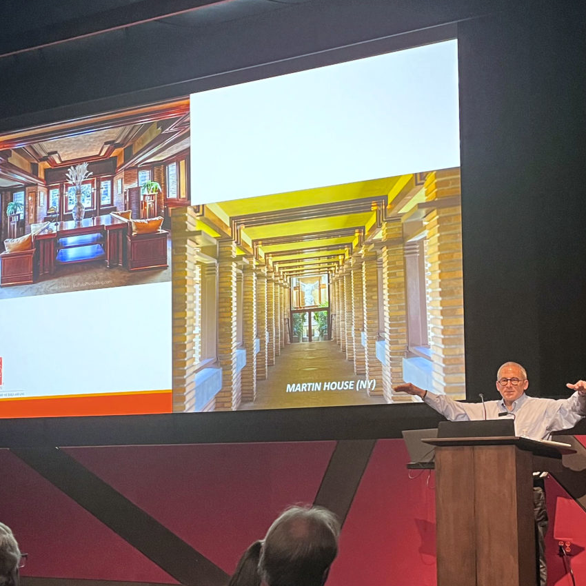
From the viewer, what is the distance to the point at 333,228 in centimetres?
510

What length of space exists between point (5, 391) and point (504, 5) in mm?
4262

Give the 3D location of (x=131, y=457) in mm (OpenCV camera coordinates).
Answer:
(-1075, 1094, 5437)

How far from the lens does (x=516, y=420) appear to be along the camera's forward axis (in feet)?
13.4

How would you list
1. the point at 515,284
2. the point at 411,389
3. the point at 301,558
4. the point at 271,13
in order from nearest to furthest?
the point at 301,558 < the point at 411,389 < the point at 515,284 < the point at 271,13

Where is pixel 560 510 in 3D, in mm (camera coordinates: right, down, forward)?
(1385, 1125, 4211)

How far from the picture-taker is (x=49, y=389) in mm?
5775

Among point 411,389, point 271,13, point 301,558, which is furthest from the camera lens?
point 271,13

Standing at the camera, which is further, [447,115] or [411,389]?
[447,115]

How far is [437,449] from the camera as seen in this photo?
10.2ft

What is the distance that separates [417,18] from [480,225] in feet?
4.54

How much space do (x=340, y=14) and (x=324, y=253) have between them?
158cm

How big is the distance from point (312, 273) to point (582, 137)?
178 centimetres

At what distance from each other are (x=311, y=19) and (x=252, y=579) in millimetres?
4418

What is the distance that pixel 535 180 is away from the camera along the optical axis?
4625 millimetres

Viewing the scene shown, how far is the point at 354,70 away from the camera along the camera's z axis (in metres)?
5.13

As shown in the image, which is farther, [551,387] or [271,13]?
[271,13]

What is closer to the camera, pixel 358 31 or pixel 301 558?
pixel 301 558

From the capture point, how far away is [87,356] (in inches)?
223

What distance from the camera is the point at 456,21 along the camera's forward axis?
16.1 ft

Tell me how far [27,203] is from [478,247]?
10.9 ft

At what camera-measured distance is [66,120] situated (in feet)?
20.1

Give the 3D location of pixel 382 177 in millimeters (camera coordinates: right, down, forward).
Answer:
(543, -697, 4939)
